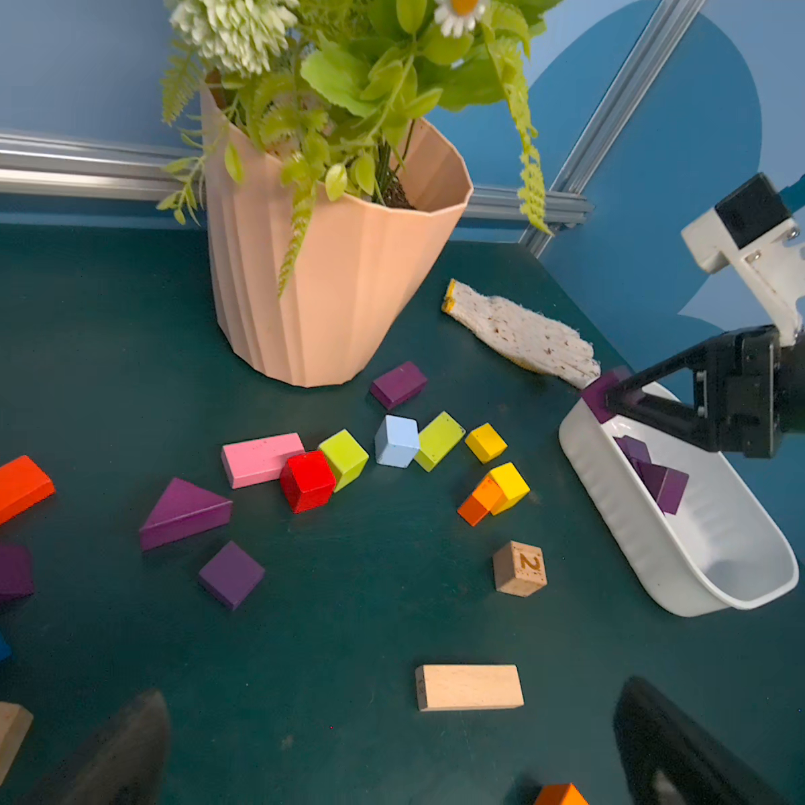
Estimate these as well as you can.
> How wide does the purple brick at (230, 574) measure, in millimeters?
31 mm
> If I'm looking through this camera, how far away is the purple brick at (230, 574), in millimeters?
284 mm
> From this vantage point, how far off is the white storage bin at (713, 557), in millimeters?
489 mm
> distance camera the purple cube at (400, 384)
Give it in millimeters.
435 mm
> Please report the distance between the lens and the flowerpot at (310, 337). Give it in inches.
14 in
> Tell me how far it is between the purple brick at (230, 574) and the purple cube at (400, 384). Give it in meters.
0.23 m
